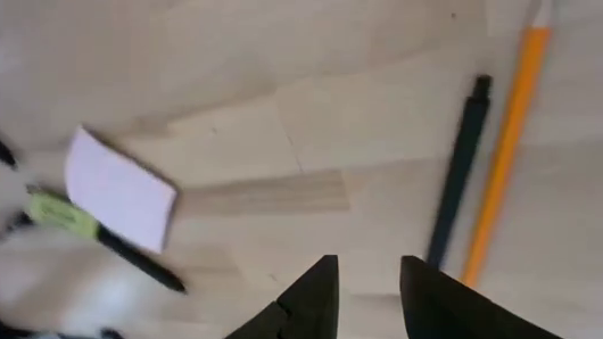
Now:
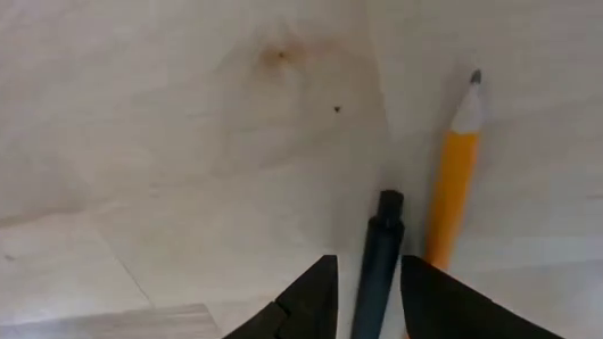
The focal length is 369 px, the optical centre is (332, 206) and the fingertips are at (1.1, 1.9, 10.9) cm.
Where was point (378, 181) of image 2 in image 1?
[475, 68]
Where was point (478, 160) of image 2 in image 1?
[550, 50]
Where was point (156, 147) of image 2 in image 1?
[325, 45]
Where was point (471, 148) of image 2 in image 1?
[546, 40]
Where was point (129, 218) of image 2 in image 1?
[298, 99]
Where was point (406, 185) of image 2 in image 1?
[496, 70]
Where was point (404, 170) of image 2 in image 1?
[495, 59]
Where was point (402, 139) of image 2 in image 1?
[495, 36]
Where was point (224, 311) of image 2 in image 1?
[353, 178]
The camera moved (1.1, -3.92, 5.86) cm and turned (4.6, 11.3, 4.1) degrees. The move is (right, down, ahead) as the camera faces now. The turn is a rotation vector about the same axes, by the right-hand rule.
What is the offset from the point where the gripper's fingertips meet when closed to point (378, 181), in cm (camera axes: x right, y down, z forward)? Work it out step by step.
In image 1: (475, 68)
Lens distortion: small
With the camera's turn undone = (475, 68) rotated by (-4.6, -11.3, -4.1) degrees = (386, 100)
Disparity in y = 100 − 181 = -81 px
Pixels from centre = 100 − 206 = -106 px
Depth = (focal length × move down − pixels from centre × move ahead) ÷ disparity = (369 × (-3.92) − (-106) × 5.86) ÷ (-81) = (-1446.48 − (-621.16)) ÷ (-81) = -825.32 ÷ (-81) = 10.2 cm
Right of the camera = (x − centre x) × depth ÷ focal length = (378 − 332) × 10.2 ÷ 369 = 1.3 cm
Down from the camera = (y − centre y) × depth ÷ focal length = (181 − 206) × 10.2 ÷ 369 = -0.7 cm
Offset = (right, down, depth) − fingertips = (1.3, -0.7, 10.2) − (1.1, 1.9, 10.9) = (0.2, -2.6, -0.7) cm
If I closed now, would that point be between the fingertips? no
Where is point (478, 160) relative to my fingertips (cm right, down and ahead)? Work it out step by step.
In image 1: (550, 50)
Lens distortion: small
With the camera's turn undone = (550, 50) rotated by (-4.6, -11.3, -4.1) degrees = (447, 84)
Disparity in y = 84 − 160 = -76 px
Pixels from centre = 84 − 206 = -122 px
Depth = (focal length × move down − pixels from centre × move ahead) ÷ disparity = (369 × (-3.92) − (-122) × 5.86) ÷ (-76) = (-1446.48 − (-714.92)) ÷ (-76) = -731.56 ÷ (-76) = 9.6 cm
Right of the camera = (x − centre x) × depth ÷ focal length = (478 − 332) × 9.6 ÷ 369 = 3.8 cm
Down from the camera = (y − centre y) × depth ÷ focal length = (160 − 206) × 9.6 ÷ 369 = -1.2 cm
Offset = (right, down, depth) − fingertips = (3.8, -1.2, 9.6) − (1.1, 1.9, 10.9) = (2.7, -3.1, -1.3) cm
If I closed now, would that point be between the fingertips? no
